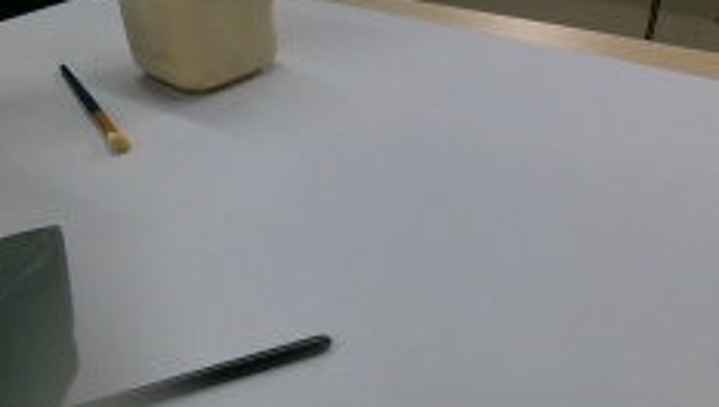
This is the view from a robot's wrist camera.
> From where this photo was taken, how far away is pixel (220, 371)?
0.23 m.
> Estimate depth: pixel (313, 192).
0.33 m.
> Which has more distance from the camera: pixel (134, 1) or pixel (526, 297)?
Pixel (134, 1).
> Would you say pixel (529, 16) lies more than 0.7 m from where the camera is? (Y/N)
Y.
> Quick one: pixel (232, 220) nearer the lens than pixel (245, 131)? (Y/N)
Y.
